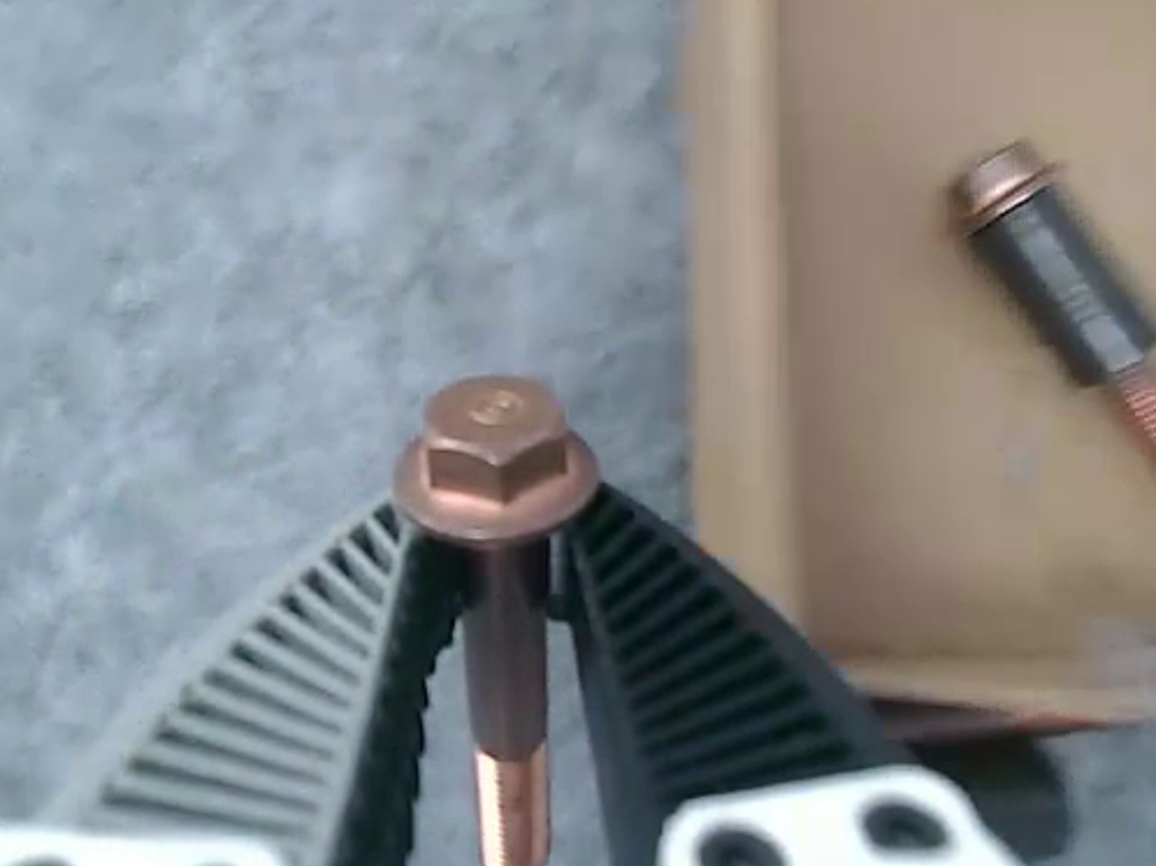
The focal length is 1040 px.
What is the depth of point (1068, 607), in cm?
17.3
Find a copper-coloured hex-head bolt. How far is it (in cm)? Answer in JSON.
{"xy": [497, 474], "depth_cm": 10.3}
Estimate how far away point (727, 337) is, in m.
0.14
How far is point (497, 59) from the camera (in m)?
0.19
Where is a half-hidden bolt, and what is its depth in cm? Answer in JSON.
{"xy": [1013, 214], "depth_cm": 17.4}
